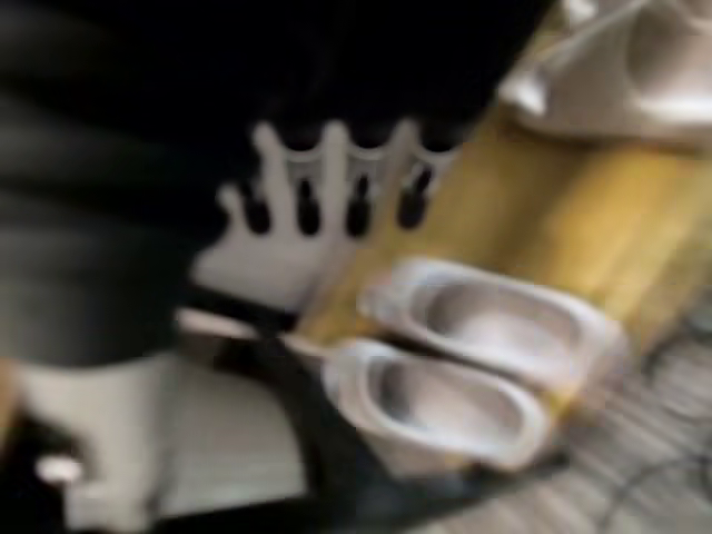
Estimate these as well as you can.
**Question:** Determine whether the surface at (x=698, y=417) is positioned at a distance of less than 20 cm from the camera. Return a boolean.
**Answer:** False

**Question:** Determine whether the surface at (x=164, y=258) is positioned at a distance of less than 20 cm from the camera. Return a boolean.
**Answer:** True

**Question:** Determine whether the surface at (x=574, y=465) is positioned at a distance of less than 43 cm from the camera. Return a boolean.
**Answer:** False

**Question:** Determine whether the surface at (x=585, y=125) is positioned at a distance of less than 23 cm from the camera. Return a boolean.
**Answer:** False

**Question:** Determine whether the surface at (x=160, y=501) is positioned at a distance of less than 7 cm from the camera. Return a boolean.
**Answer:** False

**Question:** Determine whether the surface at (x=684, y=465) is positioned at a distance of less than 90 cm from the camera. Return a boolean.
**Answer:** True

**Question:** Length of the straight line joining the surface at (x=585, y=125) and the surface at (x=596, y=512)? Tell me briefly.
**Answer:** Estimated: 52.6 cm.

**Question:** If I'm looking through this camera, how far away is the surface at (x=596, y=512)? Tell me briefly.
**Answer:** 50.3 cm, roughly.

